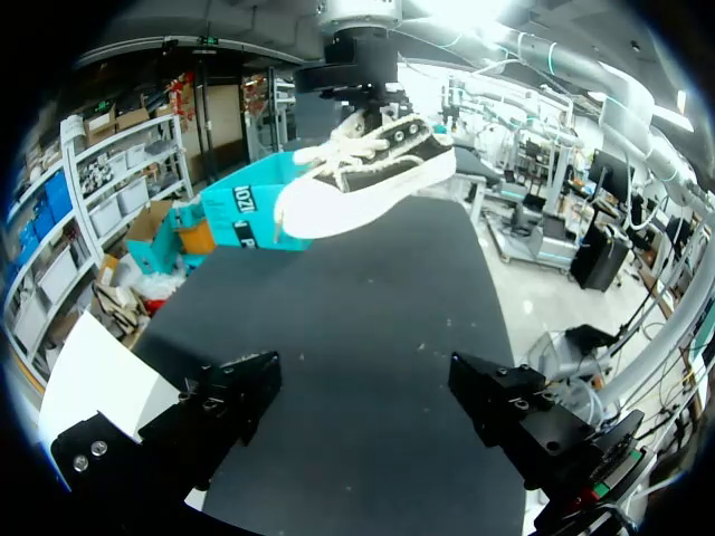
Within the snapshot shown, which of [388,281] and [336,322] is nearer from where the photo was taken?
[336,322]

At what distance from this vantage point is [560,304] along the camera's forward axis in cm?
132.7

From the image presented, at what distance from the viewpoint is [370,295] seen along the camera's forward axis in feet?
1.357

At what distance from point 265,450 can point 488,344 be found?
1.146 ft

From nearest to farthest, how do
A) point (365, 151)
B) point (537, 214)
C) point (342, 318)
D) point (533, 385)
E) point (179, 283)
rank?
point (533, 385) → point (365, 151) → point (342, 318) → point (179, 283) → point (537, 214)

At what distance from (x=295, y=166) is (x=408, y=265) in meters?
0.583

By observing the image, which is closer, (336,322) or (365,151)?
(365,151)

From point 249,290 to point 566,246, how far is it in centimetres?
219.4

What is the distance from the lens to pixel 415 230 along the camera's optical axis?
59.0cm

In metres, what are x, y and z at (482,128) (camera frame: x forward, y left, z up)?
(3.851, -2.493, 3.088)

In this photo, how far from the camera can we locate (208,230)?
138.4 cm

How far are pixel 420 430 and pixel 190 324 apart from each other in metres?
0.421

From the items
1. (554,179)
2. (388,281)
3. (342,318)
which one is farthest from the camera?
(554,179)

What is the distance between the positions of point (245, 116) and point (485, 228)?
3568mm

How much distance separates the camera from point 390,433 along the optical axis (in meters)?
0.231

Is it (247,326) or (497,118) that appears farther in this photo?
(497,118)

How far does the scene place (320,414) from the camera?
0.250 meters

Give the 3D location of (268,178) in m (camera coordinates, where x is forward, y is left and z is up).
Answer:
(0.728, 0.333, 0.337)

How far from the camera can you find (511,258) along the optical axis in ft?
5.667

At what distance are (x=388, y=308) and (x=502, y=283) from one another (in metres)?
1.489

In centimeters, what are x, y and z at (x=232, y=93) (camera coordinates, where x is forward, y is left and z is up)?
(220.6, 186.7, 257.9)

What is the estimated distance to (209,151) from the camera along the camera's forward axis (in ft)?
5.985

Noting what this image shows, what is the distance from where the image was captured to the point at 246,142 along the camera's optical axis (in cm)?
284.1
